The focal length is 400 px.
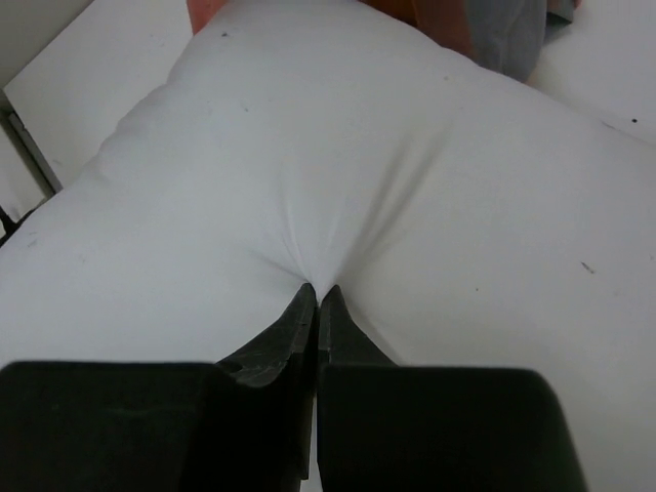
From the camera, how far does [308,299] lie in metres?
0.12

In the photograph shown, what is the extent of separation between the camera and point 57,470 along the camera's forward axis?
0.094 feet

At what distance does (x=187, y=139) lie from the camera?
0.20m

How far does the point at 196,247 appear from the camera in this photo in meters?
0.18

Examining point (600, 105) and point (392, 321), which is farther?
point (600, 105)

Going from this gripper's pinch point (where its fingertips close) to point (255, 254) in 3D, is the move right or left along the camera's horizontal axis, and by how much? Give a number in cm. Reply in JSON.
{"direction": "left", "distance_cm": 2.9}

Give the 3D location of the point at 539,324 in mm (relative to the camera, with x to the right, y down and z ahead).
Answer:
(81, 33, 160)

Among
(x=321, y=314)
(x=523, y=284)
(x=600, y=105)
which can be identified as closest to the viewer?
(x=321, y=314)

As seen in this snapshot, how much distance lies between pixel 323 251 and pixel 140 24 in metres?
0.50

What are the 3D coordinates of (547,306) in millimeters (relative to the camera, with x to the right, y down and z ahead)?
(85, 26, 162)

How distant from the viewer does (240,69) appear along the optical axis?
0.20m

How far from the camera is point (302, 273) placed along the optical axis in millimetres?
167

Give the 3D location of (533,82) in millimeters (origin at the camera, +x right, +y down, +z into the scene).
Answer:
(190, -155, 386)

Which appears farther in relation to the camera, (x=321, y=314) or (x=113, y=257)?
(x=113, y=257)

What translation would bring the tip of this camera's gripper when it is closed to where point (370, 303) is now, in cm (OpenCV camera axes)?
(2.0, 0.7, 2.1)

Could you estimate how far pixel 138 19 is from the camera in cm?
50.7

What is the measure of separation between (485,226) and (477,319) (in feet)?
0.13

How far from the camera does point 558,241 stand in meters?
0.17

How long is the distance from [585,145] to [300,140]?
13.2 centimetres

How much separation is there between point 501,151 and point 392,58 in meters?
0.07

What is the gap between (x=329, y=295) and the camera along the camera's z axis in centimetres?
12.8

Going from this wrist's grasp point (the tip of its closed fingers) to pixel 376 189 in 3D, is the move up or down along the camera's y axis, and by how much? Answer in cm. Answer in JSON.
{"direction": "up", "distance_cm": 4.2}

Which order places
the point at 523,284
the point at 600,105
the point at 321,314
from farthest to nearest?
the point at 600,105, the point at 523,284, the point at 321,314

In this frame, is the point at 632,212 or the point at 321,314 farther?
the point at 632,212

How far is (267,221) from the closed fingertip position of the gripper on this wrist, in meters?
0.05

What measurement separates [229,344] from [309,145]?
0.09m

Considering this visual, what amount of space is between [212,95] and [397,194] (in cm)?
10.7
